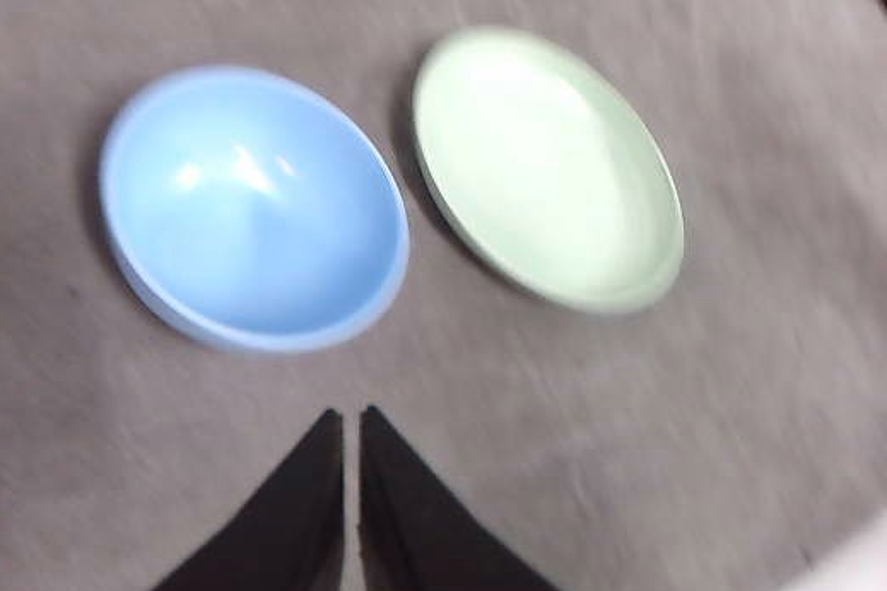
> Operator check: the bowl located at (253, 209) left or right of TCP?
left
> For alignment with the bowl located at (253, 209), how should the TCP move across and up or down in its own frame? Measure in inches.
left 2.0 in and down 1.8 in
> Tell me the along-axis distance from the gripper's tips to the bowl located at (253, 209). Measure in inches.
10.2 in
